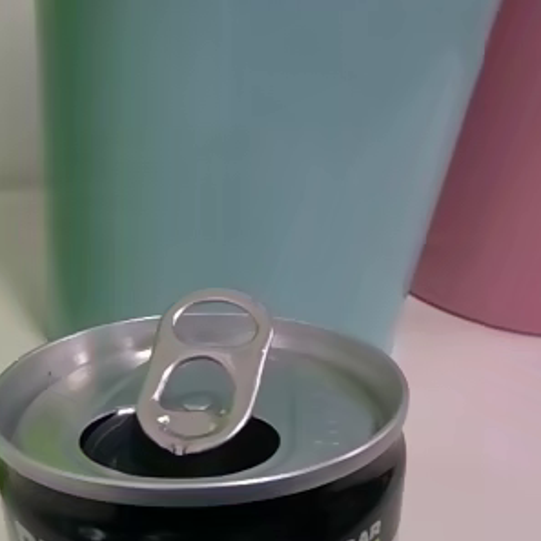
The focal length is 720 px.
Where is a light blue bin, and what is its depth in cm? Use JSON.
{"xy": [281, 42], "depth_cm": 19.3}
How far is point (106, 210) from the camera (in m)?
0.237
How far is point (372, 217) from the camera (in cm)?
23.4
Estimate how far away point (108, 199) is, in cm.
23.4
